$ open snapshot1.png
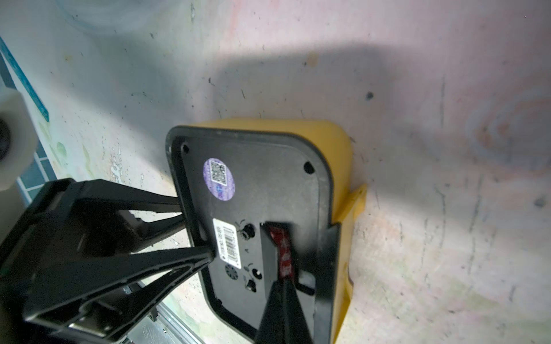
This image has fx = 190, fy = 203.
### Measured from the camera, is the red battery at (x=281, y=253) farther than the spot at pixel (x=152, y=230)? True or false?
False.

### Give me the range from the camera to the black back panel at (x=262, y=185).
Depth: 8.9 centimeters.

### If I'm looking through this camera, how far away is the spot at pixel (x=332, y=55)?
9.2 centimeters, roughly.

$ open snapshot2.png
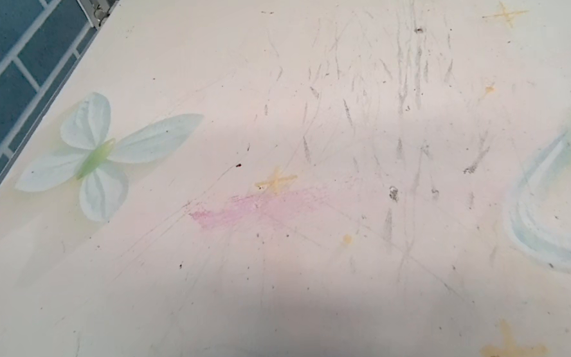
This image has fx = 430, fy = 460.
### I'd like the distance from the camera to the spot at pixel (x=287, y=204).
It's about 23.2 centimeters away.

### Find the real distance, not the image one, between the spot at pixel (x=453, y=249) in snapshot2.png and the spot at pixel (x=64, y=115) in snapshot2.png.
27.8 centimeters or so.

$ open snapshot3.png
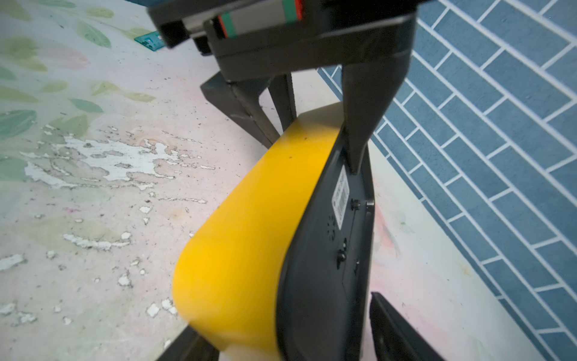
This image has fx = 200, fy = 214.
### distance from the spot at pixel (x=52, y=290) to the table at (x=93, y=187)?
Best guess: 7.8 centimeters.

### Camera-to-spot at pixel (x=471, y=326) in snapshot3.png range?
That's 31.2 centimeters.

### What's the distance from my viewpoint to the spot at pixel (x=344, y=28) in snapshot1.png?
About 8.6 centimeters from the camera.

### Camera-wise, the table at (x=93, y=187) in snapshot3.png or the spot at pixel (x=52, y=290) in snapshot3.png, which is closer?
The nearer one is the spot at pixel (x=52, y=290) in snapshot3.png.

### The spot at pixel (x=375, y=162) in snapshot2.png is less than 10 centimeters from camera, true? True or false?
False.

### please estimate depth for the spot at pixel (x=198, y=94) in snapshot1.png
Its depth is about 14.3 centimeters.

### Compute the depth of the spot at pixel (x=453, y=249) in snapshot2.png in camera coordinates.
It's roughly 19.4 centimeters from the lens.

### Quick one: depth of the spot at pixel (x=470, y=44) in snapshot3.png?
The depth is 37.5 centimeters.

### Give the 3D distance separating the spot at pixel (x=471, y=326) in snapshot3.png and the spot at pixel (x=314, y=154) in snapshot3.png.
I get 40.4 centimeters.

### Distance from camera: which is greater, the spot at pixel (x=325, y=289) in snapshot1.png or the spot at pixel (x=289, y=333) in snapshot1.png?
Farther: the spot at pixel (x=325, y=289) in snapshot1.png

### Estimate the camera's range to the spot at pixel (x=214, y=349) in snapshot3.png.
Maybe 8.2 centimeters.

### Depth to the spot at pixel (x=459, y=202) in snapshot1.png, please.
8.7 centimeters from the camera.

